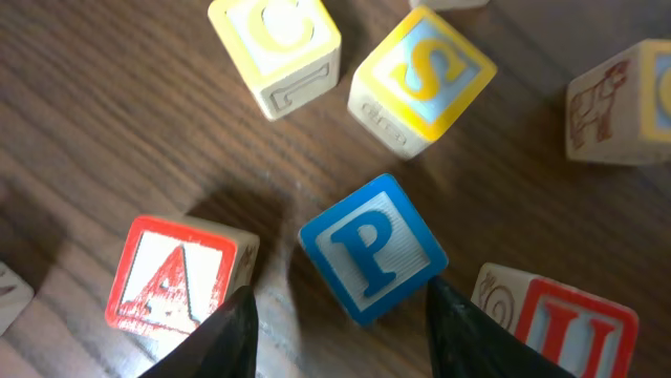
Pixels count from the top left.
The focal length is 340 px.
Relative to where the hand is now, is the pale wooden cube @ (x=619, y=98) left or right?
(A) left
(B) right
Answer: B
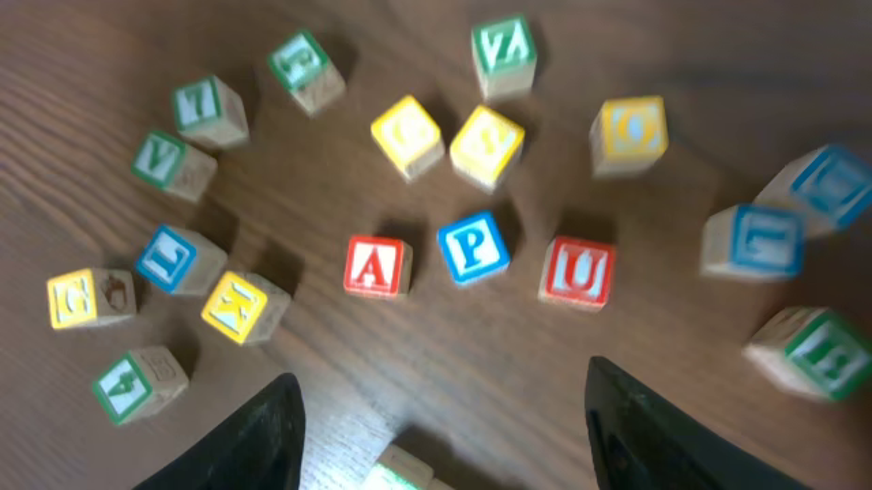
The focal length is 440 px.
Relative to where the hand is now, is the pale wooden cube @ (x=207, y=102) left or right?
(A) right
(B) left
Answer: B
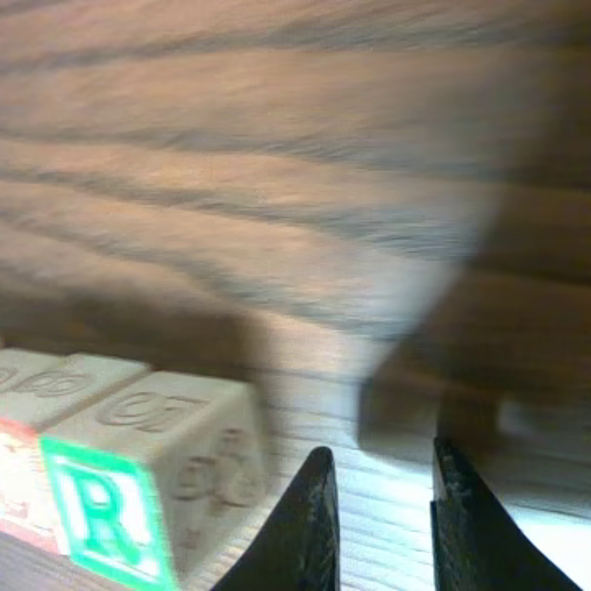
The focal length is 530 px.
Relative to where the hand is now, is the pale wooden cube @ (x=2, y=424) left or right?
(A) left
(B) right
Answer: A
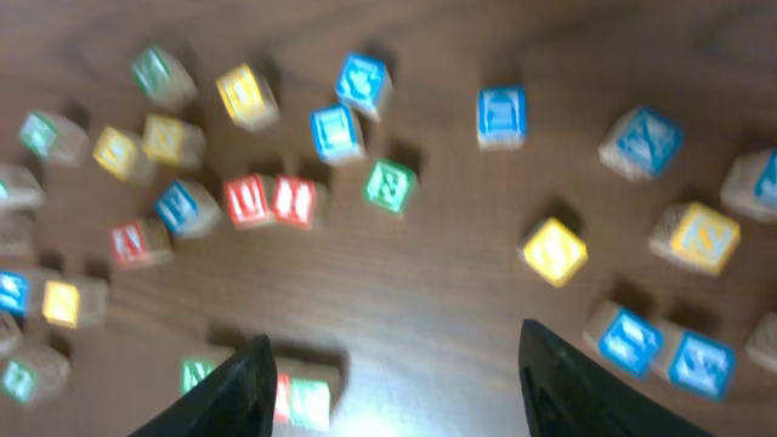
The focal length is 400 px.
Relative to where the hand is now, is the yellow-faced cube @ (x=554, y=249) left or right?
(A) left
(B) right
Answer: B
